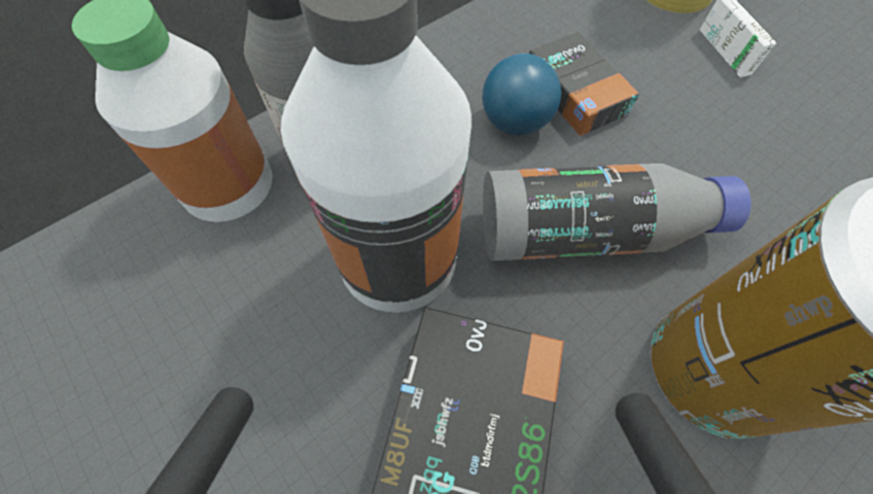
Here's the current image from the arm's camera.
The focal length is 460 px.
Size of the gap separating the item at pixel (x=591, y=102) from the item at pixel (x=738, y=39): 9.3 cm
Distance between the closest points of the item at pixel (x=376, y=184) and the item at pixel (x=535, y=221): 1.7 cm
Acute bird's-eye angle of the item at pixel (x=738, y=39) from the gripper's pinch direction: 71°
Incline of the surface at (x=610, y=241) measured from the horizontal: 72°
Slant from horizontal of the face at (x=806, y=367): 90°
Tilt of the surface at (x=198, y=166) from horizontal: 90°
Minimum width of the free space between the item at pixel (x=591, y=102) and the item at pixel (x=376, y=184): 11.1 cm
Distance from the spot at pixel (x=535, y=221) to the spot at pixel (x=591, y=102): 11.2 cm
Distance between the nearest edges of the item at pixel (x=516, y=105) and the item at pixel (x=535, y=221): 3.7 cm
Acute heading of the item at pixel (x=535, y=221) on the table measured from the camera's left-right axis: 4°
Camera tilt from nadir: 27°
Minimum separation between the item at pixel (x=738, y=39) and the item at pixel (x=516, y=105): 14.4 cm
